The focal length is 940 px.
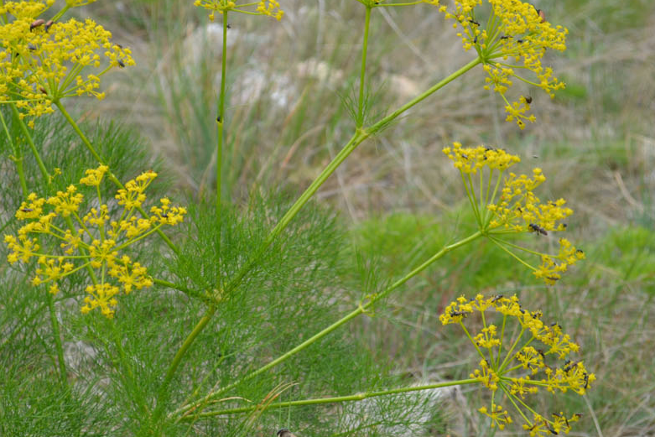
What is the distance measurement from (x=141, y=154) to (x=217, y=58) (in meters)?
2.70

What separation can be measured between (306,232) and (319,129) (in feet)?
6.68

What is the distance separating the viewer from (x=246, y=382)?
1891 millimetres

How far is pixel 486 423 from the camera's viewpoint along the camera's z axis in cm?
314

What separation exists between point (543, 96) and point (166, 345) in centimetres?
422

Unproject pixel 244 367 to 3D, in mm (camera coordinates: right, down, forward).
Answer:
(-200, 359, 2228)

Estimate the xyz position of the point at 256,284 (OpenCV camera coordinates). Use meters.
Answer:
(-0.16, 0.15, 2.07)

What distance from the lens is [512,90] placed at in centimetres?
568

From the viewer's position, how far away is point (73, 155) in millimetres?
2264

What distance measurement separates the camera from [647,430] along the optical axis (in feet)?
10.6

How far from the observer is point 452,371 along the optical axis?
3.38 metres

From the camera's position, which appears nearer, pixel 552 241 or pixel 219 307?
pixel 219 307

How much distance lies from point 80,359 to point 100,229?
1.00 metres

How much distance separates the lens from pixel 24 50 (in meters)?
1.65

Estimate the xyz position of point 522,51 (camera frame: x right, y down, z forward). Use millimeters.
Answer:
(354, -303, 1740)

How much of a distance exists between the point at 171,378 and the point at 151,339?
0.62ft

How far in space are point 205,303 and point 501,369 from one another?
1.96ft

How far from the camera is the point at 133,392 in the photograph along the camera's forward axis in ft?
5.92

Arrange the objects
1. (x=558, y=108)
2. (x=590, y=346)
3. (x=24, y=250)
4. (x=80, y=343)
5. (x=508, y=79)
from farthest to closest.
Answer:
(x=558, y=108) → (x=590, y=346) → (x=80, y=343) → (x=508, y=79) → (x=24, y=250)

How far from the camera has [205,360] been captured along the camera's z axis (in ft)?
7.17

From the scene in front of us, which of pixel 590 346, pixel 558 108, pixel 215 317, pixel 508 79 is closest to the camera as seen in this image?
pixel 508 79

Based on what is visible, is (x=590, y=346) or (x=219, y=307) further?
(x=590, y=346)

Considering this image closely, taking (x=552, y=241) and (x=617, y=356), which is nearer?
(x=617, y=356)
